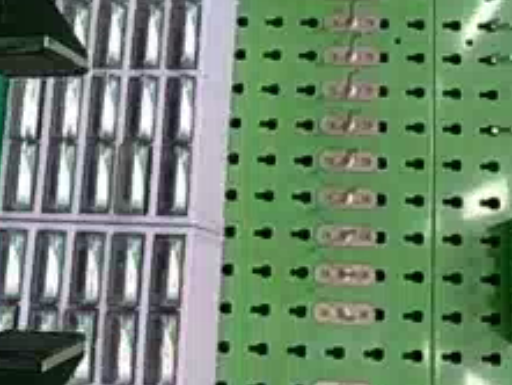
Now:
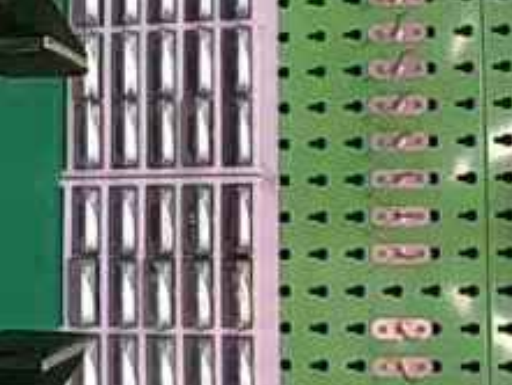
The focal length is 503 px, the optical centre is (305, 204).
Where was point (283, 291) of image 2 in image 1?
[222, 347]
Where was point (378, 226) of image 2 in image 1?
[323, 283]
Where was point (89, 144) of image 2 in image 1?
[20, 186]
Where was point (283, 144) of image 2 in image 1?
[230, 195]
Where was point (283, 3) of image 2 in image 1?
[240, 55]
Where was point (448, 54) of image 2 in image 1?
[399, 114]
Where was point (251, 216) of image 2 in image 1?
[182, 269]
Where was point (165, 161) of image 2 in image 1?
[98, 207]
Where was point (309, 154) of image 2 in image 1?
[255, 205]
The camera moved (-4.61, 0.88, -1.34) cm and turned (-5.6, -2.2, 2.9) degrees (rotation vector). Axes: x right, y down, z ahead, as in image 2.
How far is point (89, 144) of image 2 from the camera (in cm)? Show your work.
Match in image 1: (20, 186)
Lens distortion: small
With the camera's turn undone = (20, 186) rotated by (5.6, 2.2, -2.9) degrees = (41, 151)
Disparity in x = 41 − 89 = -48 px
Pixels from centre = 41 − 305 = -264 px
Depth = (focal length × move right − pixels from centre × move ahead) / disparity = (503 × (-4.61) − (-264) × (-1.34)) / (-48) = (-2318.83 − 353.76) / (-48) = -2672.59 / (-48) = 55.7 cm
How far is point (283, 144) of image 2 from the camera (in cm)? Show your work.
Match in image 1: (230, 195)
Lens distortion: small
With the camera's turn undone = (230, 195) rotated by (5.6, 2.2, -2.9) degrees = (248, 149)
Disparity in x = 248 − 283 = -35 px
Pixels from centre = 248 − 305 = -57 px
Depth = (focal length × move right − pixels from centre × move ahead) / disparity = (503 × (-4.61) − (-57) × (-1.34)) / (-35) = (-2318.83 − 76.38) / (-35) = -2395.21 / (-35) = 68.4 cm
